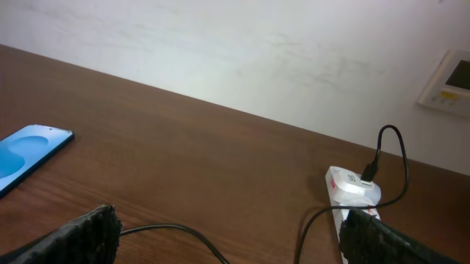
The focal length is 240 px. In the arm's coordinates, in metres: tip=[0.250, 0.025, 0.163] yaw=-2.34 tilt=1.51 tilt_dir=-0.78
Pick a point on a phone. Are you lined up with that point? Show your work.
Phone: at (28, 147)
Where the gripper would land if it went straight down: below the image
Error right in the image: about -0.265 m
Error up in the image: about 0.216 m
Image right, in the arm's axes = (cos(yaw), sin(yaw)) = (cos(-2.34), sin(-2.34)) = (-0.696, -0.718)
Image up, in the arm's axes = (-sin(yaw), cos(yaw)) = (0.718, -0.696)
Move = error right * image right + error up * image up = -0.265 * (-0.696, -0.718) + 0.216 * (0.718, -0.696) = (0.340, 0.040) m
Goal = tip + move = (0.250, 0.025) + (0.340, 0.040) = (0.590, 0.065) m
Distance to move = sqrt(0.340^2 + 0.040^2) = 0.342 m
Lined up (within 0.02 m)? 0.342 >= 0.02, so no
